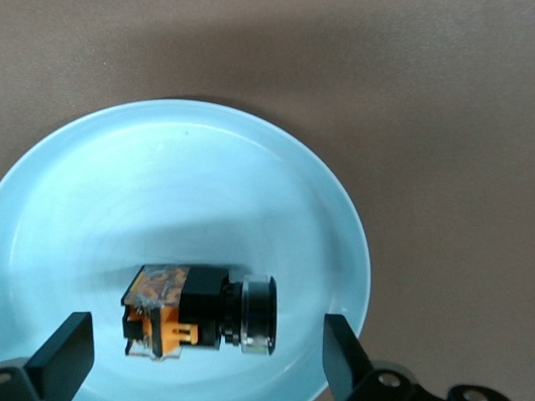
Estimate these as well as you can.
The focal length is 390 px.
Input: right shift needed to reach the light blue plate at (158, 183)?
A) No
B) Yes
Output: A)
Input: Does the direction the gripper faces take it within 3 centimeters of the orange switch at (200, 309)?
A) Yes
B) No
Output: A)
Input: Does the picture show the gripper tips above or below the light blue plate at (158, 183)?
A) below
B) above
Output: A)
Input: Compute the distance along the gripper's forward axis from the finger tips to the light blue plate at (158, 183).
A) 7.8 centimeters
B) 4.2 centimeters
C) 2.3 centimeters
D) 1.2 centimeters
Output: C)
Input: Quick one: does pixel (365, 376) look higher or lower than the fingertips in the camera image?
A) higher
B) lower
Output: B)
